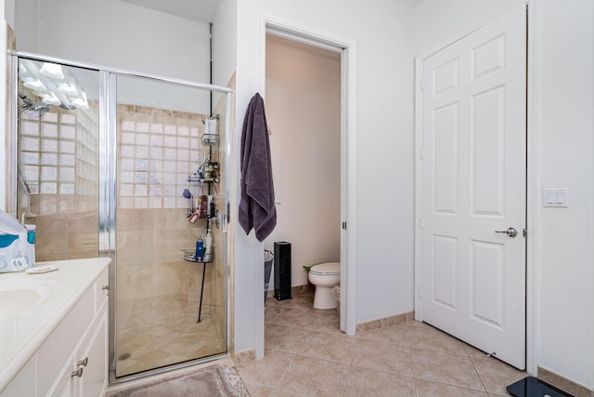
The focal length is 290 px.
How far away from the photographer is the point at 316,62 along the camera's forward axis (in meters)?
3.49

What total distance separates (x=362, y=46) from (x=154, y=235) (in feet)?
7.08

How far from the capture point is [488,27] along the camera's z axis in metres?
2.02

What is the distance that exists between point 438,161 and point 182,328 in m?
2.35

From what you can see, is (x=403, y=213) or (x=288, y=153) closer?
(x=403, y=213)

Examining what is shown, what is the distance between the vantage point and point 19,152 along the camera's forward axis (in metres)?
1.56

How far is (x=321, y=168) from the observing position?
3.53m

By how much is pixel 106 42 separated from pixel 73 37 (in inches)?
8.8

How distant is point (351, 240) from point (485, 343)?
1149mm

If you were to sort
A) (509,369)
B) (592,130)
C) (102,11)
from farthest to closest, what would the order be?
(102,11), (509,369), (592,130)

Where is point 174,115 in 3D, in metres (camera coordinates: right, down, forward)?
(-0.87, -0.59, 2.08)

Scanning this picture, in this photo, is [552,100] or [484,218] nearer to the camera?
[552,100]

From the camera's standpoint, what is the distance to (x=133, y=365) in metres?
1.82

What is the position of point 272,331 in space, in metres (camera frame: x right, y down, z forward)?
(-0.20, 1.08, 2.38)

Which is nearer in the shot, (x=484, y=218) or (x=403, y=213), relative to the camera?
(x=484, y=218)

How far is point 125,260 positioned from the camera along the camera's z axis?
1871 millimetres

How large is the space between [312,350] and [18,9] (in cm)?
308

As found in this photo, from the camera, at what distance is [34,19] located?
7.29 feet

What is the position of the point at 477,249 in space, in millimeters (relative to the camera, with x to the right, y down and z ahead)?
(1302, 368, 2111)

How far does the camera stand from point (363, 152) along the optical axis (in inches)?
93.7

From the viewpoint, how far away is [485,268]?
6.72 feet

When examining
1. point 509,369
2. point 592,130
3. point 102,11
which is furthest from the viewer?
point 102,11

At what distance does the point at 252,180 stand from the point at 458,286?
1.75m
